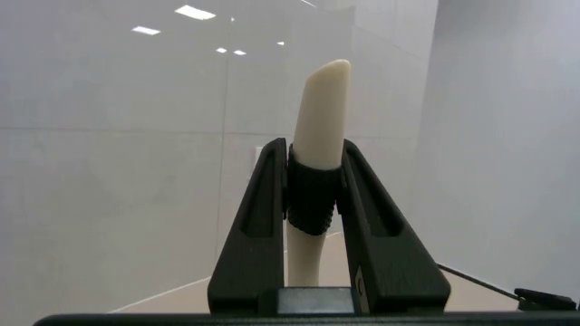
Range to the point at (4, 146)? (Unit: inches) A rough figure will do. About 16 inches
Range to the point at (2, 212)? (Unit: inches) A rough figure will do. About 17 inches
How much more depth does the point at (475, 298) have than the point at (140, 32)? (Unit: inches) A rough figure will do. About 9 inches
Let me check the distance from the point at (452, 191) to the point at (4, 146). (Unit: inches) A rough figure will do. About 60 inches
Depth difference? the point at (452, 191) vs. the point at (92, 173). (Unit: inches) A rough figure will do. About 34 inches
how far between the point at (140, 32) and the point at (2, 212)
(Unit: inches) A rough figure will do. About 14 inches
